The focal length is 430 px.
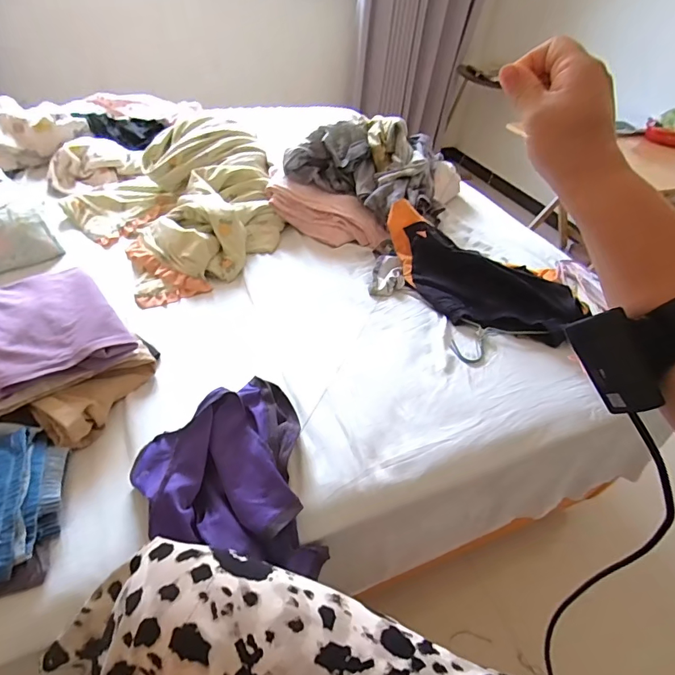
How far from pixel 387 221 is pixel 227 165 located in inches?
17.11

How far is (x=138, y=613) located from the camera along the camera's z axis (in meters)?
0.378

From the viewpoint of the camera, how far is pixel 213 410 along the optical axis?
1.924ft

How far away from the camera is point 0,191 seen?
40.28 inches

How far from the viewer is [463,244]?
120.2cm

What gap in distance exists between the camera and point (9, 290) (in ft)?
2.314

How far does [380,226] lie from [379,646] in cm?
92.9

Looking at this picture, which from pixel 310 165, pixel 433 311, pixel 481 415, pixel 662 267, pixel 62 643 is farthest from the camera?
pixel 310 165

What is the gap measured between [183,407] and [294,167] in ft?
2.323

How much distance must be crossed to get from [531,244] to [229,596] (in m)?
1.150

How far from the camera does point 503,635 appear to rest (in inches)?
40.21

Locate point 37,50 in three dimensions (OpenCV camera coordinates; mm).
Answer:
(-1497, -1427, 2136)

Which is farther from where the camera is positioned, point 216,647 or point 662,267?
point 216,647

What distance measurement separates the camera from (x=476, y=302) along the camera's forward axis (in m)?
0.942

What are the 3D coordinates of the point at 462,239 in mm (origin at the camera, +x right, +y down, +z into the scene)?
(345, -271, 1212)

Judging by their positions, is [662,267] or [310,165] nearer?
[662,267]

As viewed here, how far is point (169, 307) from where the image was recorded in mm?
862

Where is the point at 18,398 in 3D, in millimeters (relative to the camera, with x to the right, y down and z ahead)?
(-452, 86, 588)

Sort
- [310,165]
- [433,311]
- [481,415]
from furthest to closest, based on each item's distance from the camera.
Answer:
[310,165] → [433,311] → [481,415]

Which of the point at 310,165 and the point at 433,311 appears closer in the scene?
the point at 433,311

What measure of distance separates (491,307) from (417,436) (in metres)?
0.377

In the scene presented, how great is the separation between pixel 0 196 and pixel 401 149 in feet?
3.321

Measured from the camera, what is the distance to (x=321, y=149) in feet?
3.681
